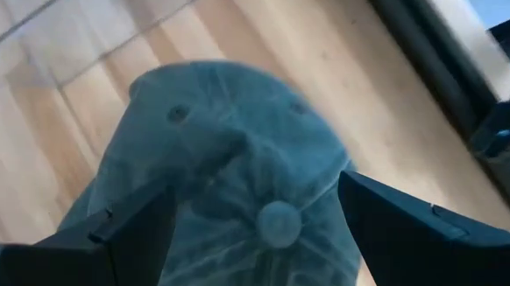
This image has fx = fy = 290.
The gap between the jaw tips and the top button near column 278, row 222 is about 1.7 centimeters.
